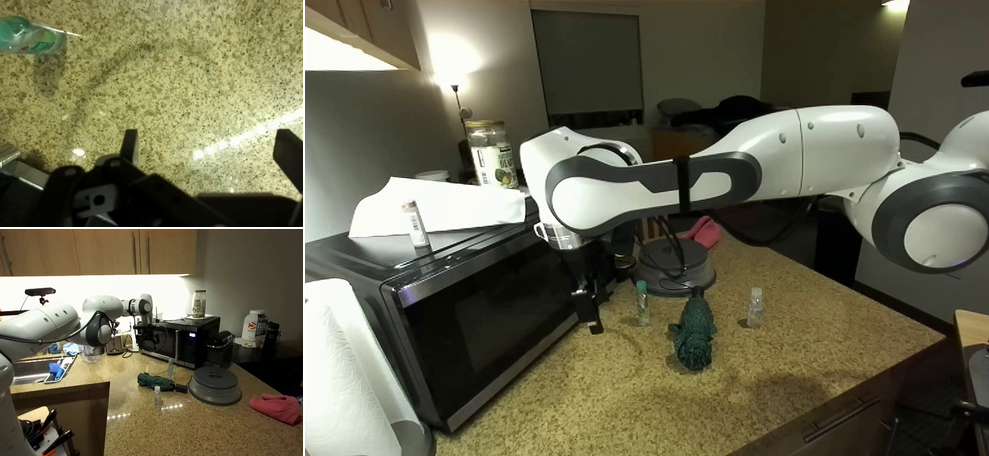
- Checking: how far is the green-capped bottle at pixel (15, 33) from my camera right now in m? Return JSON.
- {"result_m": 0.196}
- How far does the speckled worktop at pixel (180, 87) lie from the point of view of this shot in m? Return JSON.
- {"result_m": 0.287}
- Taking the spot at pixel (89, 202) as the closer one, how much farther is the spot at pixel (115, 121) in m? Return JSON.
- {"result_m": 0.187}
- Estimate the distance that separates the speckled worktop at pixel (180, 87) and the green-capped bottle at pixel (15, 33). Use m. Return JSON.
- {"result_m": 0.166}
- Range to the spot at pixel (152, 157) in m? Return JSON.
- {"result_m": 0.306}
